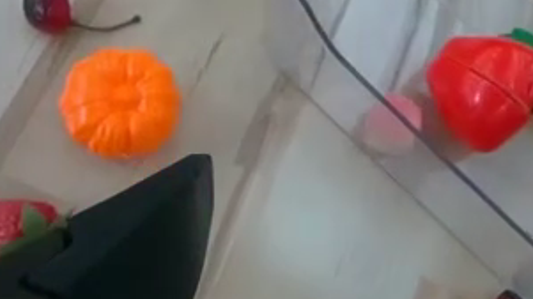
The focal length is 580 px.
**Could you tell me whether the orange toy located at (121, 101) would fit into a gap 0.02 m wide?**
no

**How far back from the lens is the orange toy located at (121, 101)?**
approx. 25.1 cm

